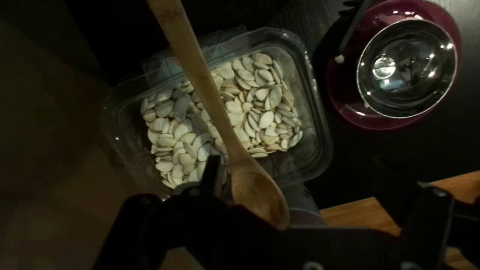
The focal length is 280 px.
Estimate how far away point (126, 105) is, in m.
0.238
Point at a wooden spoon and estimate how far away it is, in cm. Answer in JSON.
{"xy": [255, 190], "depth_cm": 25.4}
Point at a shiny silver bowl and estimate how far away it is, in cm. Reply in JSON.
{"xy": [407, 62], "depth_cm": 35.5}
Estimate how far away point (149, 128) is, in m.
0.271
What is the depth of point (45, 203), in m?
0.258
